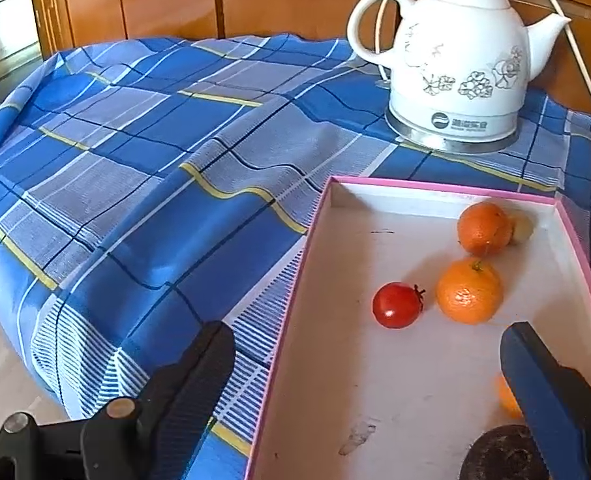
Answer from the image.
> camera distance: the dark wrinkled fruit at x=503, y=469 less than the white kettle at x=460, y=74?
yes
> Estimate depth: point x=303, y=104. Give it in centimeters. Digits only.
43.4
> How far does the camera sit from point x=265, y=398, in centimeters? Digits only.
17.7
> What depth would a depth sensor at the camera report for point x=460, y=263, in centimeters? Digits only.
22.2
> Estimate the camera's range to point x=37, y=282. Give it in centimeters. Digits only.
28.5
